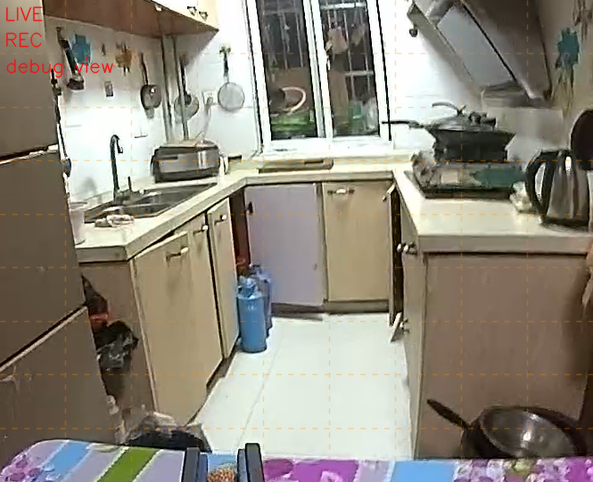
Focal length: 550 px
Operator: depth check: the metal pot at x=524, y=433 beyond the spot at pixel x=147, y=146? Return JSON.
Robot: {"value": false}
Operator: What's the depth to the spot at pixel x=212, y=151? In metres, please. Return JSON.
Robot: {"value_m": 3.02}
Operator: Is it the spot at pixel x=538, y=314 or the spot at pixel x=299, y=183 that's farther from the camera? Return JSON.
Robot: {"value": "spot at pixel x=299, y=183"}
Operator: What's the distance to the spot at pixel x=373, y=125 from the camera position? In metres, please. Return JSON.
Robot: {"value_m": 3.38}
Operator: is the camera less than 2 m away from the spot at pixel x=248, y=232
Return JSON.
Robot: {"value": false}
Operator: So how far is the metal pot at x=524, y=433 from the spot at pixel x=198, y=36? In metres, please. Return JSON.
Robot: {"value_m": 2.81}
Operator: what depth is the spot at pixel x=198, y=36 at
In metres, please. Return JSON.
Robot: {"value_m": 3.17}
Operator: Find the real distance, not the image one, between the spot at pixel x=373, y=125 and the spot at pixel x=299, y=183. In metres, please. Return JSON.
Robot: {"value_m": 0.79}
